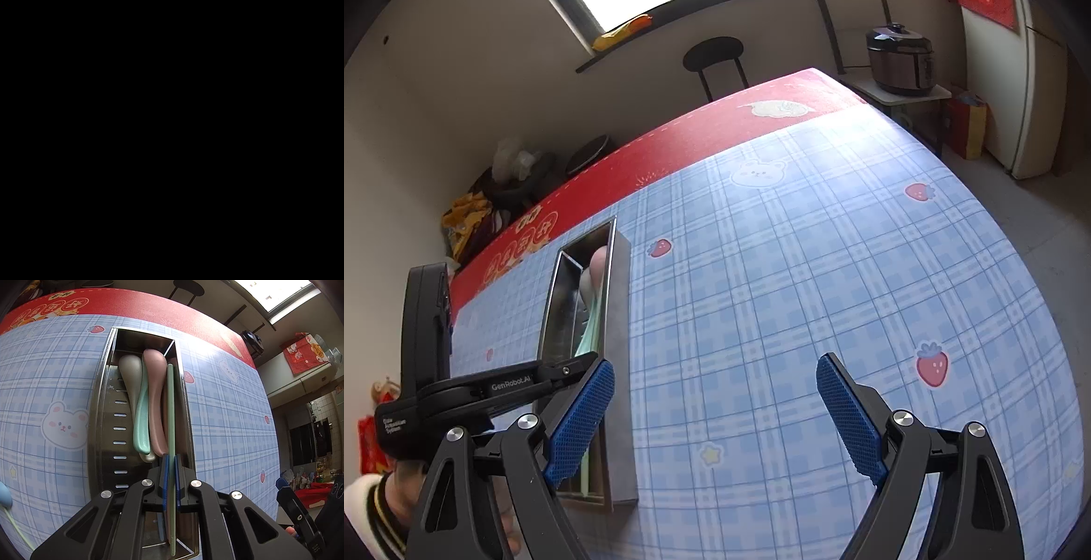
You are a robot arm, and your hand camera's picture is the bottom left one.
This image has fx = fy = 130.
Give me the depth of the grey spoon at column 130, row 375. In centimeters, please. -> roughly 14.6 cm
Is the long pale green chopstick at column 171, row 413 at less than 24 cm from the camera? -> yes
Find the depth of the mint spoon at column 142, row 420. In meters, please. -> roughly 0.136 m
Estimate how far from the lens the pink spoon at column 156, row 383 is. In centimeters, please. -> roughly 14.9 cm
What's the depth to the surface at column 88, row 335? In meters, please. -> roughly 0.148 m
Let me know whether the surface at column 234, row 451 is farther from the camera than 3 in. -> yes
